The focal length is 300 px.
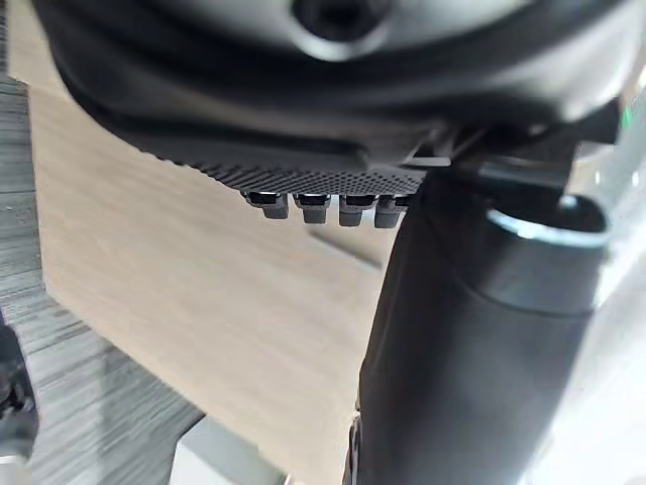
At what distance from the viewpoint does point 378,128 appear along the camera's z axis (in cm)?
4.7

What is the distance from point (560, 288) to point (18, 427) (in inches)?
11.92

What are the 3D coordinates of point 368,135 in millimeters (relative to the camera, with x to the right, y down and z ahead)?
(5, -19, 48)

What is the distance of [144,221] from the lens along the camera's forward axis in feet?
1.674

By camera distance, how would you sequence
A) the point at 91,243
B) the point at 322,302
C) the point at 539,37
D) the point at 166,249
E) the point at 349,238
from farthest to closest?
the point at 91,243 > the point at 166,249 > the point at 322,302 > the point at 349,238 > the point at 539,37

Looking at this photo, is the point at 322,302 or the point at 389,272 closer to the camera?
the point at 389,272

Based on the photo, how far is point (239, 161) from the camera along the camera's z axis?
0.193 ft

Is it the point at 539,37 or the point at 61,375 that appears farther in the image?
the point at 61,375

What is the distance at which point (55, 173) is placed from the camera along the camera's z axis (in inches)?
23.26

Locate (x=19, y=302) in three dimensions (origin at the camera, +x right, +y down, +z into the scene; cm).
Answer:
(-74.8, 10.9, 69.7)

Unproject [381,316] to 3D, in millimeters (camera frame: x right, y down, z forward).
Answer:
(10, 13, 65)

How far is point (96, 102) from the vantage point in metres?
0.051

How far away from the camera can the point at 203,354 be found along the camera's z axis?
0.543 m

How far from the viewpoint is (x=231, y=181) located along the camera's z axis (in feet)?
0.267

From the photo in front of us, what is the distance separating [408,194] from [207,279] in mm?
473

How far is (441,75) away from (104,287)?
30.30 inches

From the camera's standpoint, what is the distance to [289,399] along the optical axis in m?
0.484

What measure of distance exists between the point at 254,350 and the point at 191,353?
0.516 feet

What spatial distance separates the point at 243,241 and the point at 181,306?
0.206m

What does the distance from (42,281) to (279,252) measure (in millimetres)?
715

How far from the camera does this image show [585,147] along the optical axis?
2.06 inches

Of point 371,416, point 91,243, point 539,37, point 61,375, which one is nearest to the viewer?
point 539,37

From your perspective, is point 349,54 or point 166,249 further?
point 166,249
